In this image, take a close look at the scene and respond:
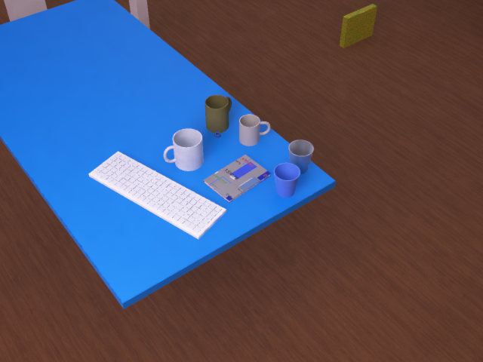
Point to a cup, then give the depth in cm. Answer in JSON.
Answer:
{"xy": [300, 154], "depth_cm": 193.2}

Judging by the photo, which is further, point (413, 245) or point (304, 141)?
point (413, 245)

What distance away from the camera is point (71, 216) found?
1789 mm

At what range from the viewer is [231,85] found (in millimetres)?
3656

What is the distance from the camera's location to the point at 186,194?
6.006 ft

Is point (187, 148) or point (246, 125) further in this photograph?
point (246, 125)

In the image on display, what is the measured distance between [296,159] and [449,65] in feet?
7.67

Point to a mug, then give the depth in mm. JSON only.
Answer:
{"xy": [186, 154], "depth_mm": 1878}

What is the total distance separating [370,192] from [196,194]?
1.42 metres

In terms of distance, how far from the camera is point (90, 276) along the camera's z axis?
2.66m

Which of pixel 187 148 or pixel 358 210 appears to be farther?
pixel 358 210

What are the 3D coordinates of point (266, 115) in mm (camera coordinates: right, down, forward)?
(138, -366, 3453)

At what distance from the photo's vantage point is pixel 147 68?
7.631 ft

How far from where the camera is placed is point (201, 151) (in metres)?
1.90

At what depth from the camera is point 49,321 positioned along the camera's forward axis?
8.208 ft

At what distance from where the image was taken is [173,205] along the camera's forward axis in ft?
5.90

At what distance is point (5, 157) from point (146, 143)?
4.911 feet

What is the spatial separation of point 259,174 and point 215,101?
1.061ft

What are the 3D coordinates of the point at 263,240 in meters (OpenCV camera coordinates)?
(0.098, 0.274, 2.805)
